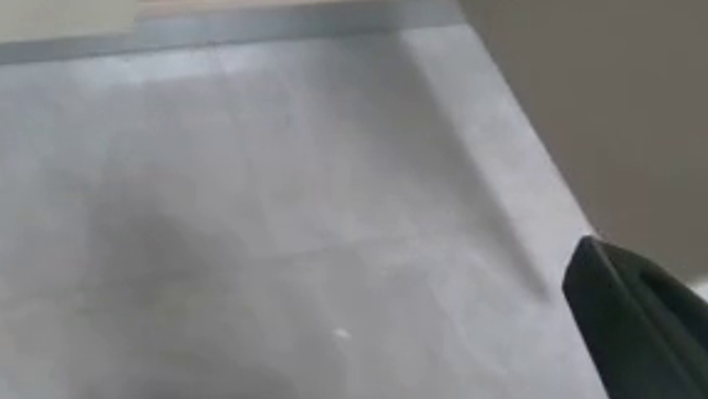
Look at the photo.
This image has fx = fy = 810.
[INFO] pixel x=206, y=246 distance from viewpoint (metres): 0.85
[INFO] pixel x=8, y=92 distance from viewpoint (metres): 0.82
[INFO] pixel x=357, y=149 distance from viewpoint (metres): 0.98
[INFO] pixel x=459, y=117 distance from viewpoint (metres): 1.06
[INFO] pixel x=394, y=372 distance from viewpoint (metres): 0.88
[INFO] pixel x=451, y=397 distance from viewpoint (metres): 0.89
